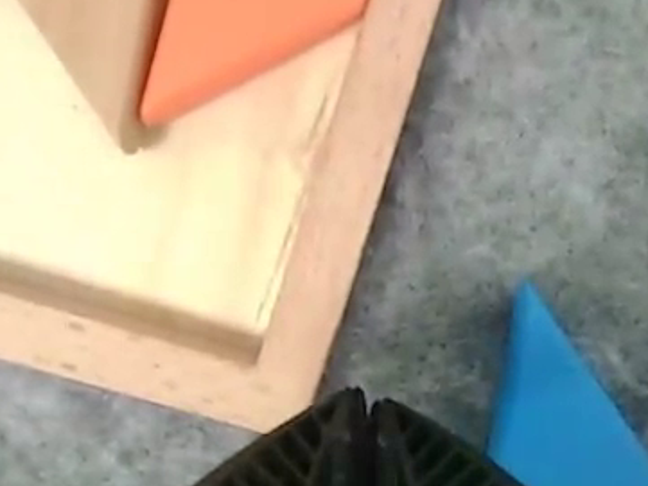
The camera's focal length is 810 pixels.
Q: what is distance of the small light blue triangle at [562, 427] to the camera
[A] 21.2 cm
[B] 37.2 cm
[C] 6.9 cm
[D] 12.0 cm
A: D
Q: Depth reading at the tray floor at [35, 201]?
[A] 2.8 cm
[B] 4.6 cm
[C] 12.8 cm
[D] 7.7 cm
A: C
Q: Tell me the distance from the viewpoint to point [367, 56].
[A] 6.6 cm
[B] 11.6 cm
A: B
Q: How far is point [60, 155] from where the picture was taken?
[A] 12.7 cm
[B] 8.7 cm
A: A
